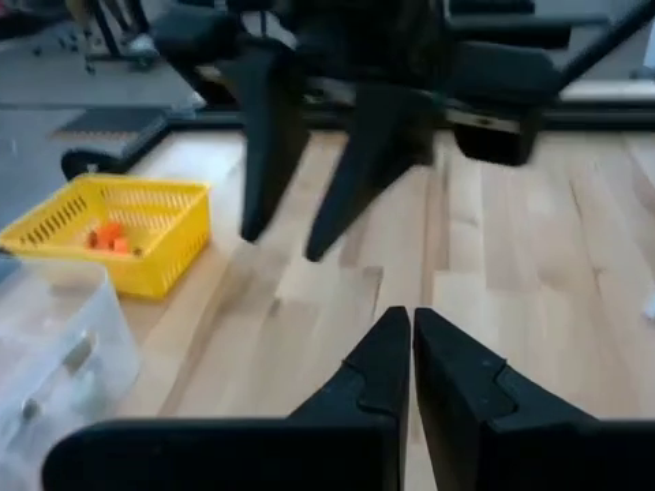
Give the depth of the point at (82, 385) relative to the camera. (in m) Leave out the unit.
0.283
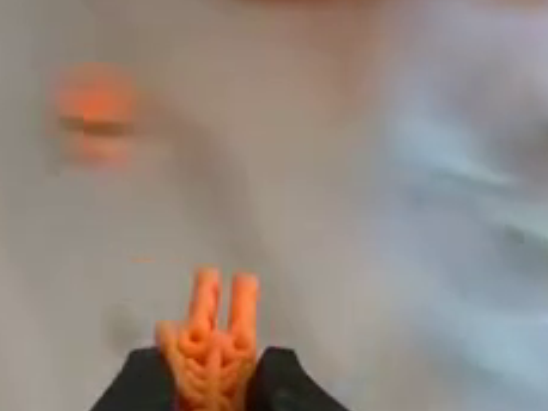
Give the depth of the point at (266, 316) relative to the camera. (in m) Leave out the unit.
0.244
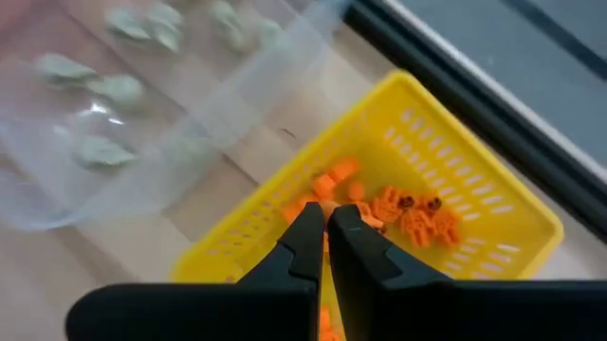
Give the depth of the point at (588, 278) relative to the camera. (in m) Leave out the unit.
0.194
